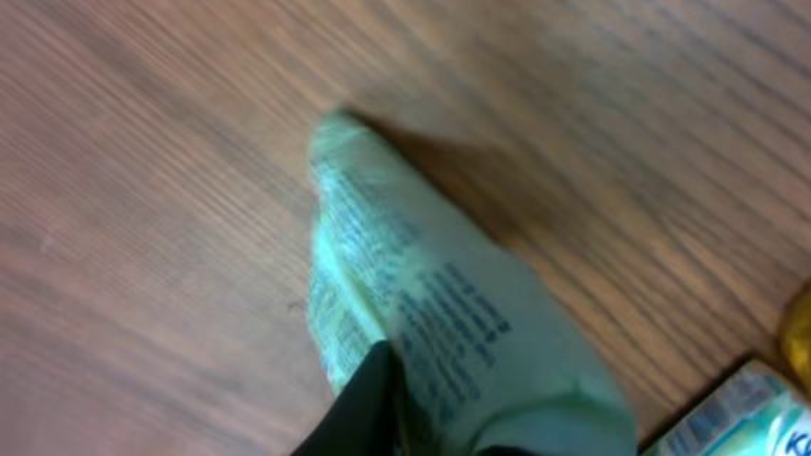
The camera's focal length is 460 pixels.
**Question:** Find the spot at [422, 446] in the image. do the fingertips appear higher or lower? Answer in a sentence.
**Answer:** The fingertips are higher in the image.

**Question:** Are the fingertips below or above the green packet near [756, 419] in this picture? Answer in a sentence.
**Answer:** The fingertips appear above the green packet near [756, 419] in the picture.

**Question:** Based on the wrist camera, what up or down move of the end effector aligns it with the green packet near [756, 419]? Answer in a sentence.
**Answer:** On the wrist cam picture, the green packet near [756, 419] is away from where the fingers aim, vertically, by 0.05 metres down.

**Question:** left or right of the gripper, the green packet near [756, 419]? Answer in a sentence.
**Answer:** For alignment with the green packet near [756, 419], the direction of travel is right.

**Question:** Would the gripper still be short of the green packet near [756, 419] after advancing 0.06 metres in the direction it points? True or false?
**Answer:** false

